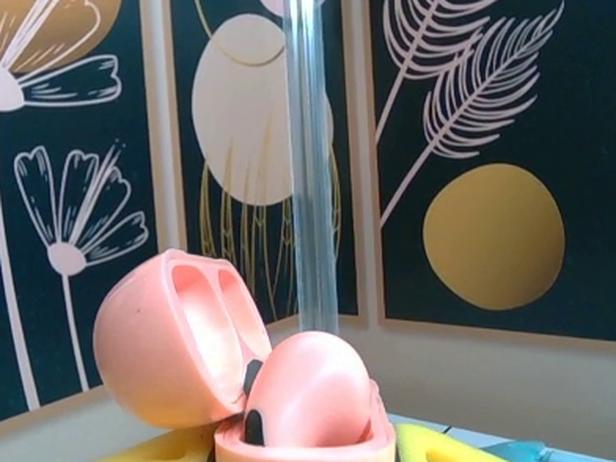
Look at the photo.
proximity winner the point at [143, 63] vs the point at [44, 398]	point at [44, 398]
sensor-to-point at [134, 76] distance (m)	0.660
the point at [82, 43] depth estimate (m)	0.608
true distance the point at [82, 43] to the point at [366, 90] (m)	0.382
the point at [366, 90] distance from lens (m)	0.842
